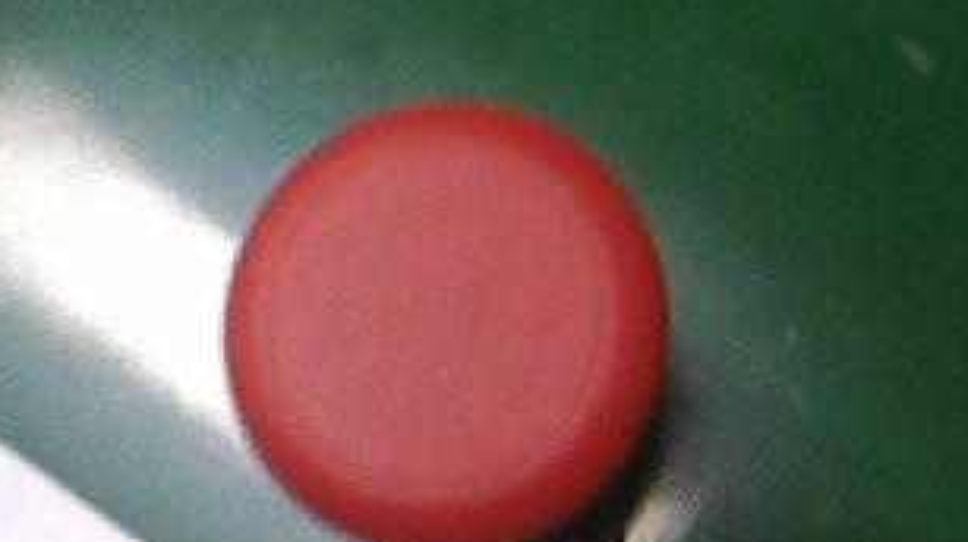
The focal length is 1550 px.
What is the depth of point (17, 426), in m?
0.208
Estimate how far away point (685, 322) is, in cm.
20.2
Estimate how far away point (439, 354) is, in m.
0.135
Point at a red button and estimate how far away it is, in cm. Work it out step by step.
Location: (449, 307)
Edge pixels: (228, 329), (666, 329)
Span in pixels = 666 − 228 = 438 px
True span ≈ 3.9 cm
Depth = focal length × true span / span in pixels = 1550 × 3.9 / 438 = 13.8 cm
